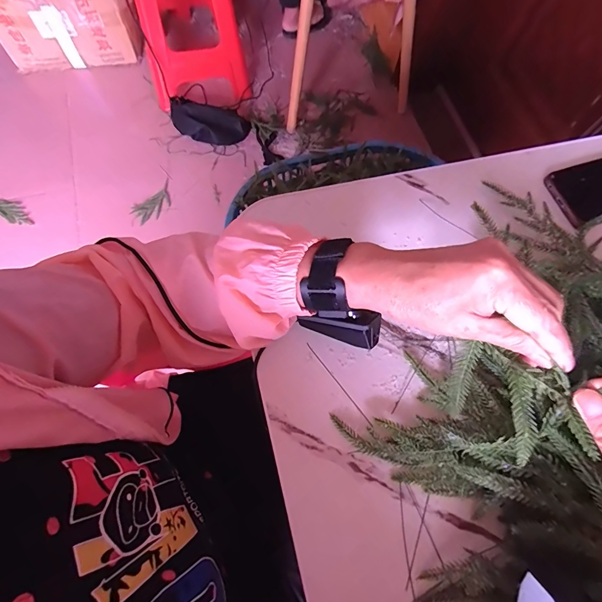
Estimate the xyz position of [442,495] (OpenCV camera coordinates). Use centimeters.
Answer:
(12.1, 16.6, 29.6)

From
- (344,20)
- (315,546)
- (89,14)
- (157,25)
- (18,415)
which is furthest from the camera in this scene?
(344,20)

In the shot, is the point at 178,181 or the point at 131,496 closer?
the point at 131,496

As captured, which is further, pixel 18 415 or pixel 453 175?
pixel 453 175

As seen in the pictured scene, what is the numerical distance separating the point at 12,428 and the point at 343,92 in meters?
1.548

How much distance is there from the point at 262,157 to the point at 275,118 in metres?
0.202

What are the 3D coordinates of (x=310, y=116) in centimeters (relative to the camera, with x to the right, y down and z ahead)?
(3.6, -73.8, 138.8)

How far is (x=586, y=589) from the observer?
0.226m

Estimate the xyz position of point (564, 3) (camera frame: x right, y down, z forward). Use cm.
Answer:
(67.3, -76.2, 88.7)

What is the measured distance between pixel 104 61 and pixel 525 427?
185.7 cm

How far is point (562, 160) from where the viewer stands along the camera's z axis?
0.424m

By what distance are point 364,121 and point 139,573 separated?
1.504 m

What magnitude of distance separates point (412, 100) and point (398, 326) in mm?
1544

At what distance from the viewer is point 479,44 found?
53.50 inches

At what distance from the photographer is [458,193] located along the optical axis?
0.397 metres

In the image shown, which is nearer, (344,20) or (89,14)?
(89,14)

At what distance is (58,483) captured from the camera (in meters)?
0.210

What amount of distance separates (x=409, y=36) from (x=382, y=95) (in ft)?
0.815

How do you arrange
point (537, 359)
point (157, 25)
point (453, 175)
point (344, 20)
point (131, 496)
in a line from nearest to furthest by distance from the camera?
point (537, 359) → point (131, 496) → point (453, 175) → point (157, 25) → point (344, 20)

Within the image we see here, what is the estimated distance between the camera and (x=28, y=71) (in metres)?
1.400

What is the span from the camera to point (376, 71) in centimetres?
145.2

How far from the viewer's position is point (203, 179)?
4.152ft

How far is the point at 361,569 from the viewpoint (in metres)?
0.276
